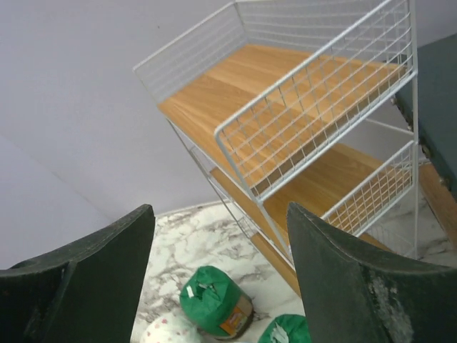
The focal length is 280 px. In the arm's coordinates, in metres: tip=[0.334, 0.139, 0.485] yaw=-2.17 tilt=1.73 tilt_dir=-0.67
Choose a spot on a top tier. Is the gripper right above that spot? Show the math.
Top tier: pixel (248, 81)
Spot straight below the gripper: (258, 262)
Offset right in the picture ≈ 0.011 m (measured in the arm's xy plane; from this camera angle, the point appears left of the landing spot)
Offset up in the picture ≈ 0.271 m
Picture right, in the arm's axes = (cos(yaw), sin(yaw)) = (cos(-2.17), sin(-2.17)) = (-0.564, -0.826)
Picture up, in the arm's axes = (-sin(yaw), cos(yaw)) = (0.826, -0.564)
Move = offset right × picture right + offset up × picture up = 0.011 × (-0.564, -0.826) + 0.271 × (0.826, -0.564) = (0.218, -0.162) m
Goal = tip + move = (0.334, 0.139) + (0.218, -0.162) = (0.552, -0.023) m
Distance to move = √(0.218² + (-0.162)²) = 0.272 m
Lined up (within 0.02 m)? 0.272 ≥ 0.02, so no
